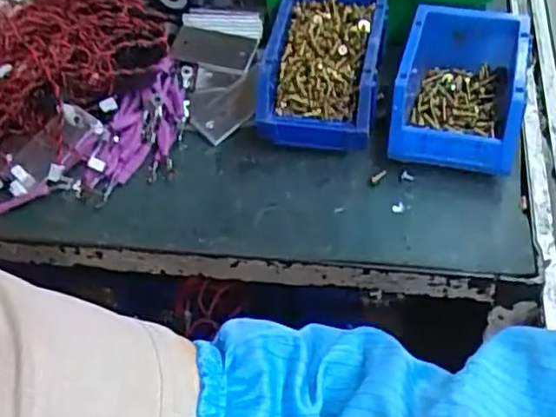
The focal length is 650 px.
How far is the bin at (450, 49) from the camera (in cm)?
59.3
